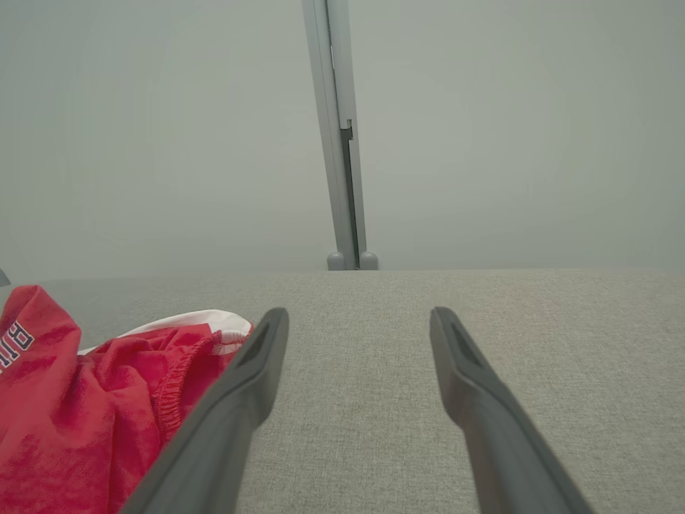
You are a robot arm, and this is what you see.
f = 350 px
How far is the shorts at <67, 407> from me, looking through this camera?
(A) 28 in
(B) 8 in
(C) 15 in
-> (B)
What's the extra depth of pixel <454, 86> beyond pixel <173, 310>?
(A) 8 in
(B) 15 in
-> (A)
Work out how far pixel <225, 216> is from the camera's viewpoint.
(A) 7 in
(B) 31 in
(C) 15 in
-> (B)
